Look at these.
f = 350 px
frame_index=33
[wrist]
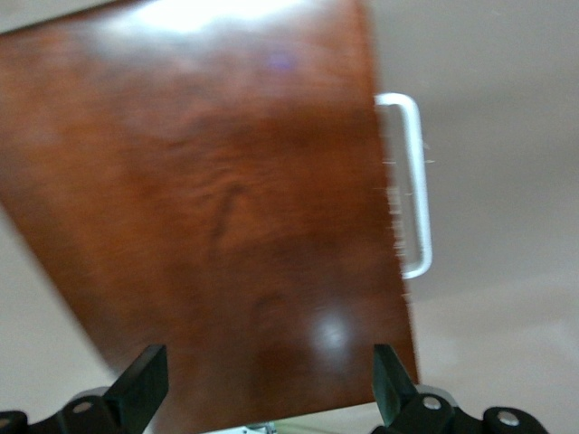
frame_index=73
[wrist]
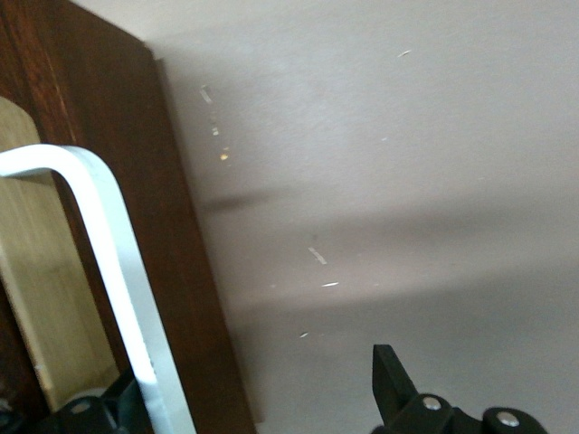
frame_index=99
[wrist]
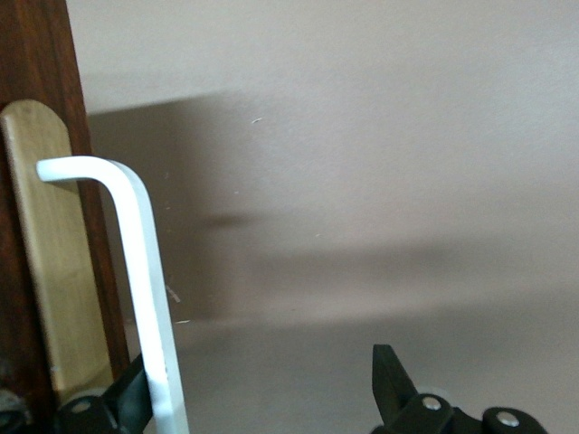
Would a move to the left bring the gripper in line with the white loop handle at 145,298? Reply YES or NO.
YES
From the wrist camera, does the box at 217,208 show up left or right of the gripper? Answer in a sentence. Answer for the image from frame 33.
I'm going with left.
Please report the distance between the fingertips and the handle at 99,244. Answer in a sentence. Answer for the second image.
It measures 9.0 cm.
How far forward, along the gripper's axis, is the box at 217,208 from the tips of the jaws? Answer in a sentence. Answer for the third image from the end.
It's 7.7 cm.
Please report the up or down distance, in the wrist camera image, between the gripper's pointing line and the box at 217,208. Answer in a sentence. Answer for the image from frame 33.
It's 6.4 cm up.
